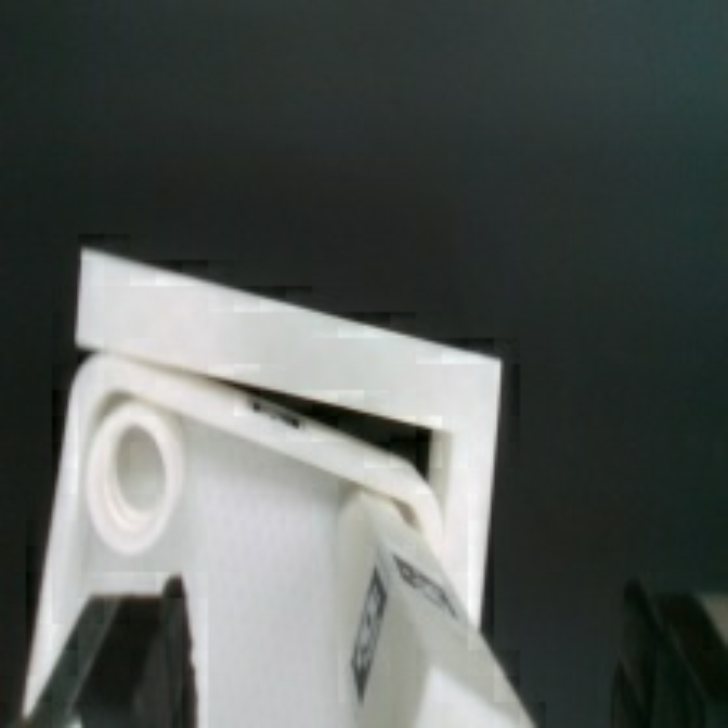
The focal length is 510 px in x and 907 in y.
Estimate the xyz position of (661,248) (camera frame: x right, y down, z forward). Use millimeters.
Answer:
(151, -32, 267)

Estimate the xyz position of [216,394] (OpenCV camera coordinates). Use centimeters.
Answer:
(-6.2, 0.8, 20.7)

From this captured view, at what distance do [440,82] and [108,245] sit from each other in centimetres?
15.4

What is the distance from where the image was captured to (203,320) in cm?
20.3

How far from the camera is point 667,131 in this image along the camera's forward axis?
0.872 feet

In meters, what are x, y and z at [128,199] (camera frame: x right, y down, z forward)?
(-0.104, -0.038, 0.221)

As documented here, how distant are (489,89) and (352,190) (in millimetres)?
72

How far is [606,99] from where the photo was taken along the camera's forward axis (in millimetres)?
259

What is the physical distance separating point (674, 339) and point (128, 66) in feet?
0.901

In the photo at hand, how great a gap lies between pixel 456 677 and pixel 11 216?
0.679 ft

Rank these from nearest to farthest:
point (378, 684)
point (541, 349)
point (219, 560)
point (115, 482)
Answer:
point (378, 684)
point (115, 482)
point (219, 560)
point (541, 349)

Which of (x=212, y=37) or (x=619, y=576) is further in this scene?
(x=619, y=576)

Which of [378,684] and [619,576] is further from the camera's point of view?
[619,576]

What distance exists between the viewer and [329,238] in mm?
237

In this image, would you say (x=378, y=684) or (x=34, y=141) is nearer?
(x=378, y=684)

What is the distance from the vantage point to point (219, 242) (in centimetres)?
22.9

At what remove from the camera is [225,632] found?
23.3 centimetres

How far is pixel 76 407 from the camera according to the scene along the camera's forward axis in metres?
0.195

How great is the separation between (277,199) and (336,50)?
0.154ft

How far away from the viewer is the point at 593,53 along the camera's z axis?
25.7 centimetres

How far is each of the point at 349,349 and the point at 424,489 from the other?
0.155ft

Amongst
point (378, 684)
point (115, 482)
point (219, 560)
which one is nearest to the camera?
point (378, 684)

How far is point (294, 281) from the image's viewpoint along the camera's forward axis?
0.771 feet
